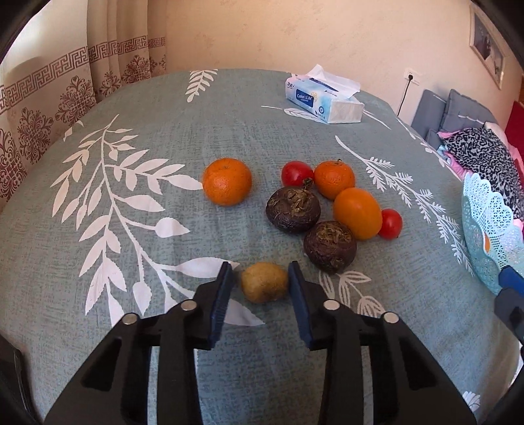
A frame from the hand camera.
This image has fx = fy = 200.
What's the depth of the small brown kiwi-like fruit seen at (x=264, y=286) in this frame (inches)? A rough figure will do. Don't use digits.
Four inches
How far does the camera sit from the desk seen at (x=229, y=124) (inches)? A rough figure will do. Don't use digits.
Ten inches
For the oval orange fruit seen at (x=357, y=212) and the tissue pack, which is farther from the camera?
The tissue pack
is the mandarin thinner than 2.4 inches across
Yes
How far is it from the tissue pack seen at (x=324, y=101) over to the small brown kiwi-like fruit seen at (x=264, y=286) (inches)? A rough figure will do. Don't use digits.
Eleven inches
